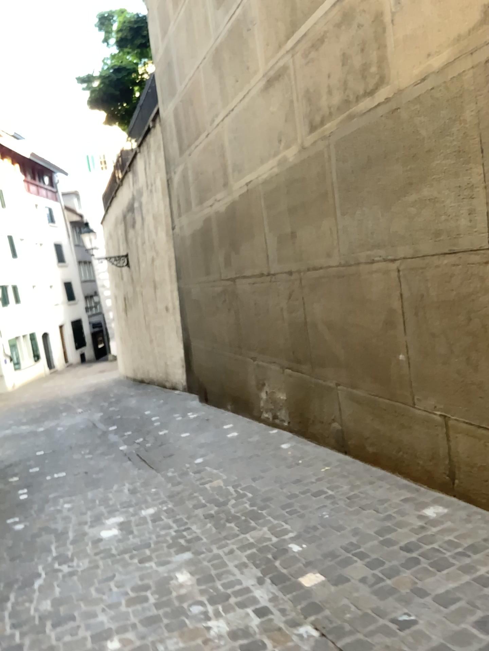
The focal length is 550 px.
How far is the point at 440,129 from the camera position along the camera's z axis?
8.98 ft

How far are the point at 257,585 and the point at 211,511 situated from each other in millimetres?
1092

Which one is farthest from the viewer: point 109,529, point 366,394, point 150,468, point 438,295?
point 150,468

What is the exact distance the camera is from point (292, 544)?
2.90m

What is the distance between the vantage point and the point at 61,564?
10.2 ft

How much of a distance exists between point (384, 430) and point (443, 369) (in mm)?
836

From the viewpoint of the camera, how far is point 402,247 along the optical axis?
3.19 metres

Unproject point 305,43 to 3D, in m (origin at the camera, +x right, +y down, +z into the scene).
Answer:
(0.44, -1.96, 3.90)

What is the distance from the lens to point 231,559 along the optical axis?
9.37 ft

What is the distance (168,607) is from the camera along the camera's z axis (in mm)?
2465

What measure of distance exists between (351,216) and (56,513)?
3.00 metres

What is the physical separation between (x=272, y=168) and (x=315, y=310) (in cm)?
133

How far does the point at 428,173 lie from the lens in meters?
2.87

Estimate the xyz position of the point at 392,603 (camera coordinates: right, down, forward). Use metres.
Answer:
(0.60, 1.15, 2.22)

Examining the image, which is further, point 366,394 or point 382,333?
point 366,394

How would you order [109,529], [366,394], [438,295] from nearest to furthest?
1. [438,295]
2. [109,529]
3. [366,394]

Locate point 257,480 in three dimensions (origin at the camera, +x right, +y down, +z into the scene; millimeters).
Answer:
(103, 1203, 4055)

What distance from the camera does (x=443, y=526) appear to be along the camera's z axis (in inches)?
108

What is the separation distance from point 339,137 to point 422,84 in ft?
2.89

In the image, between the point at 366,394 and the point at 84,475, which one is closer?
the point at 366,394

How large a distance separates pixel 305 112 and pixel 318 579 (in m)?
3.13

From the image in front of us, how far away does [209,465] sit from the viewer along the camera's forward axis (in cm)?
469

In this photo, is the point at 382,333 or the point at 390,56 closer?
the point at 390,56
